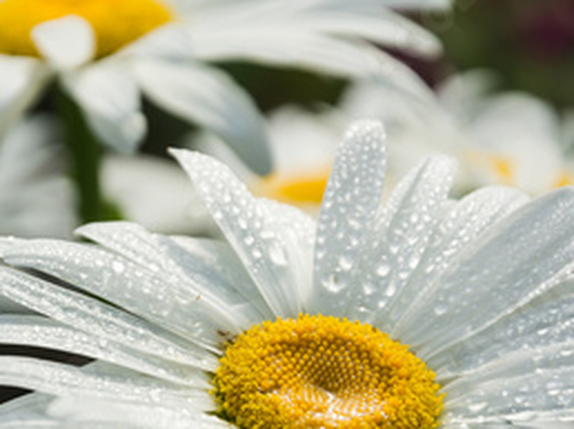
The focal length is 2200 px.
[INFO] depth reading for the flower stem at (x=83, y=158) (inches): 12.5
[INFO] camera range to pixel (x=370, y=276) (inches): 10.4
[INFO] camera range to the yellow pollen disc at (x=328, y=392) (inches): 9.9
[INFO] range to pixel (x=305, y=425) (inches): 9.7
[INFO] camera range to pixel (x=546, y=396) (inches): 9.9
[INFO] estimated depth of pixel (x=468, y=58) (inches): 18.7
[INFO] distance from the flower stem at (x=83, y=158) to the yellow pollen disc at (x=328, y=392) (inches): 3.1
